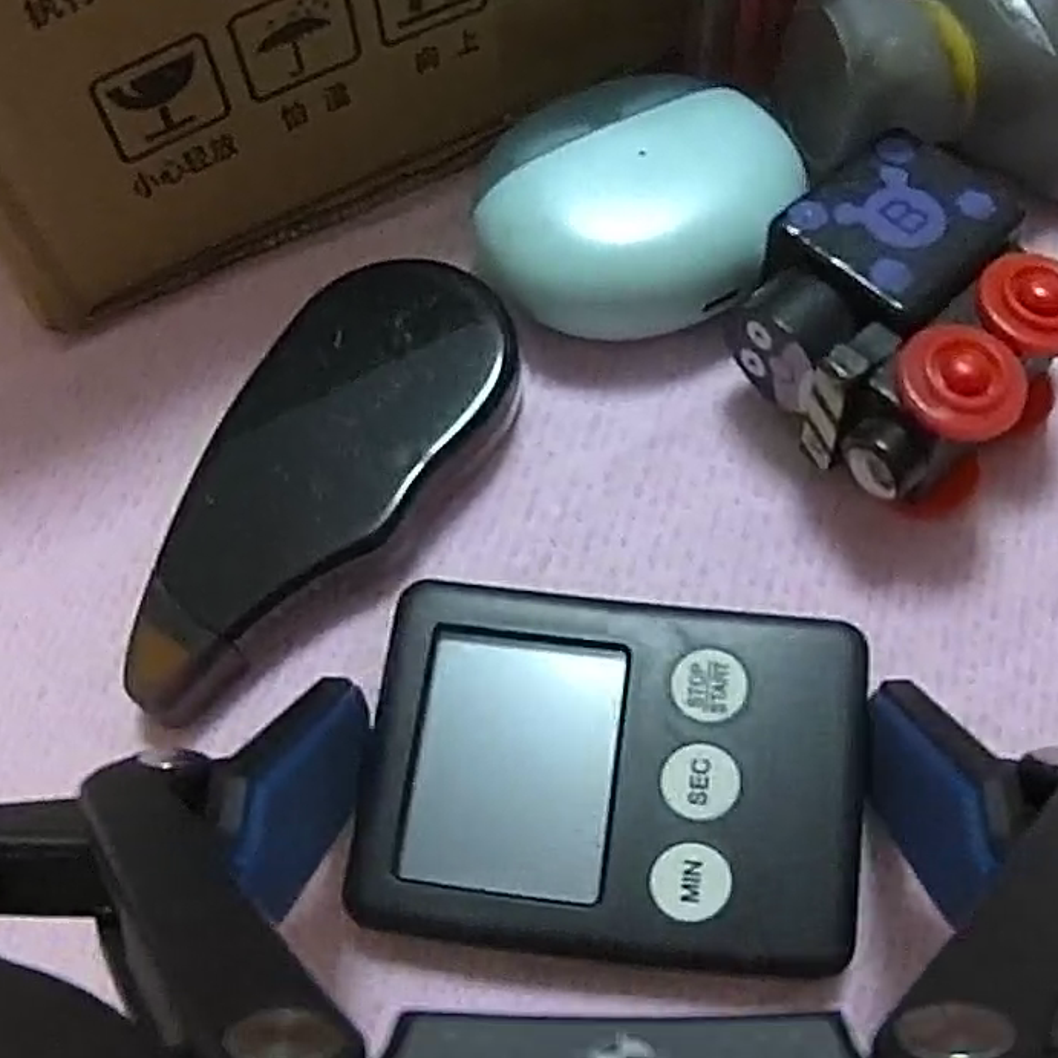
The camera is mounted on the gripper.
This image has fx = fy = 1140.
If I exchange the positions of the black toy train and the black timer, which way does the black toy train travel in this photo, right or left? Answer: left
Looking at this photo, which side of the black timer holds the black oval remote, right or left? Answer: left
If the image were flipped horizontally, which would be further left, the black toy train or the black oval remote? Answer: the black toy train
